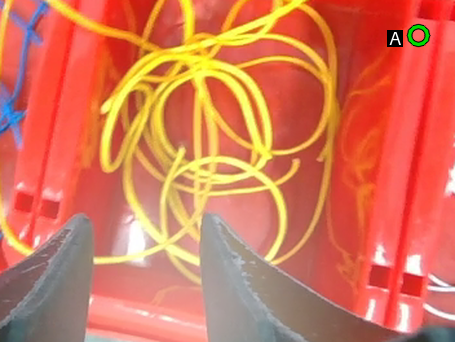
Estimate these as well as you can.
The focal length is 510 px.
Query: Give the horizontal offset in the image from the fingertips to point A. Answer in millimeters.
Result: right: 88
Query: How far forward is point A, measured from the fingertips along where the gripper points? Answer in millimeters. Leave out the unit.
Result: 54
